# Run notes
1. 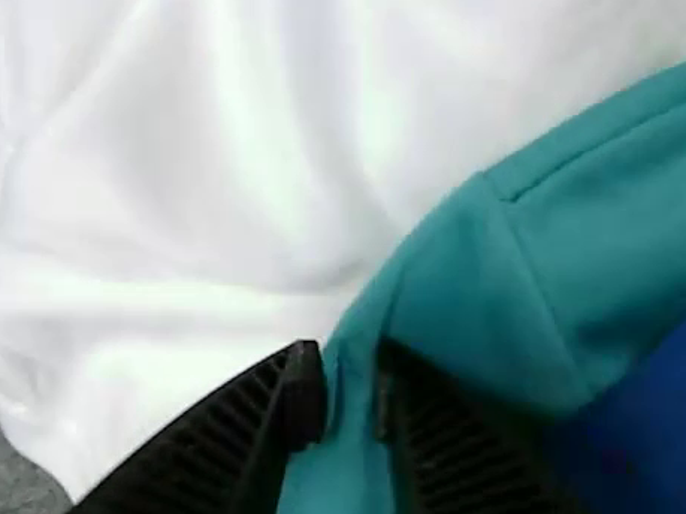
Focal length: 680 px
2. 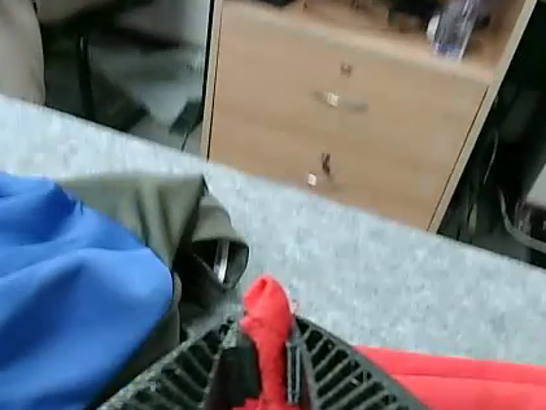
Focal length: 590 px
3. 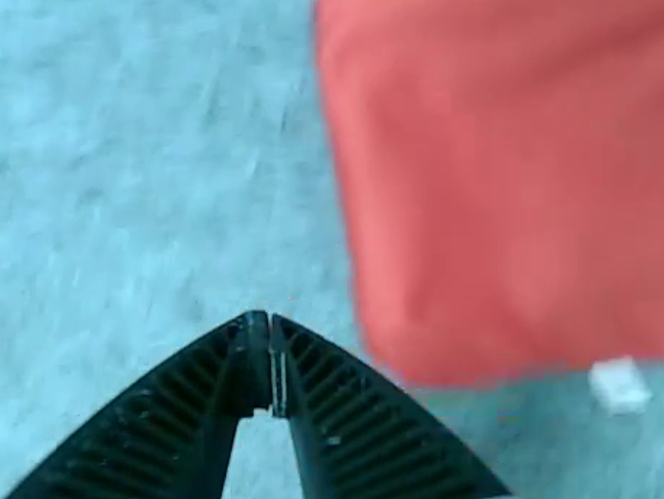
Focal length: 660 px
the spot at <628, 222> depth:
25.5 centimetres.
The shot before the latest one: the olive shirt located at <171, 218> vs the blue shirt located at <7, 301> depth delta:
9.6 centimetres.
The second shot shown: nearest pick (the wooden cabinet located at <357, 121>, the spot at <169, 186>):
The spot at <169, 186>.
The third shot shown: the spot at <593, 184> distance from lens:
25.0 centimetres.
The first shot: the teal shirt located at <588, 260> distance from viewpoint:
12.8 centimetres.
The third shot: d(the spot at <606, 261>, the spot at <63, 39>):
21.6 centimetres.
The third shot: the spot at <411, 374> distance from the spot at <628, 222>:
10.0 centimetres.
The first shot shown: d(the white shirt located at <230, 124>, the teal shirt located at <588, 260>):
8.1 centimetres.
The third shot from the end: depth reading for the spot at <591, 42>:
13.9 centimetres.
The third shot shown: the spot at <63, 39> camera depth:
22.4 centimetres.
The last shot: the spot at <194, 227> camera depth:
24.3 centimetres.
